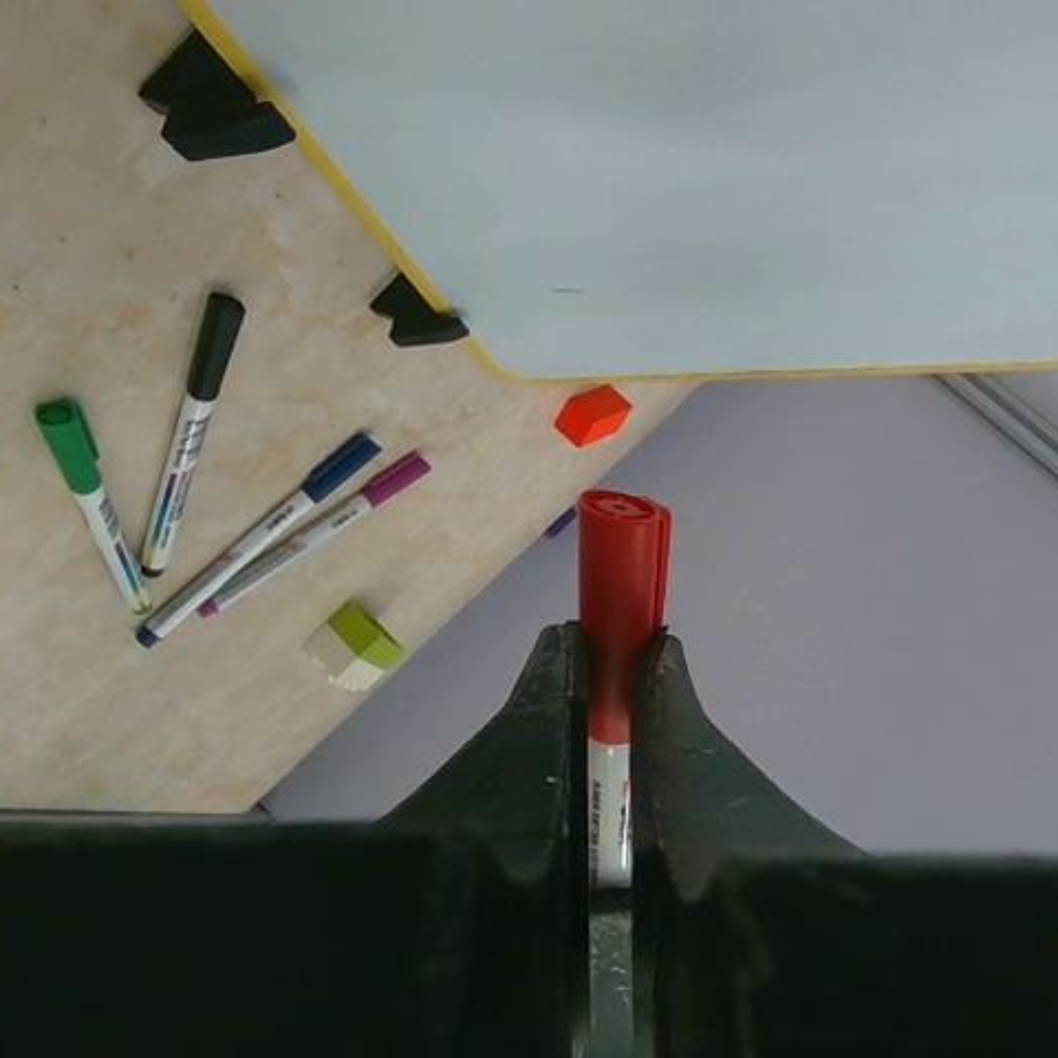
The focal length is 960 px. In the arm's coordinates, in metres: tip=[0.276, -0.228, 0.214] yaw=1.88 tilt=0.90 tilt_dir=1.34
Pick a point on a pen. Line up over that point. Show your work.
Pen: at (355, 452)
Going straight down, the gripper lands: left of the image
Offset right in the image ~ 0.022 m
Offset up in the image ~ -0.282 m
Image right, in the arm's axes = (cos(yaw), sin(yaw)) = (cos(1.88), sin(1.88)) = (-0.304, 0.953)
Image up, in the arm's axes = (-sin(yaw), cos(yaw)) = (-0.953, -0.304)
Move = offset right * image right + offset up * image up = 0.022 * (-0.304, 0.953) + (-0.282) * (-0.953, -0.304) = (0.262, 0.107) m
New position = tip + move = (0.276, -0.228) + (0.262, 0.107) = (0.538, -0.121) m
Length of the move = sqrt(0.262**2 + 0.107**2) = 0.283 m
Lined up already (within 0.02 m)? 0.283 >= 0.02, so no
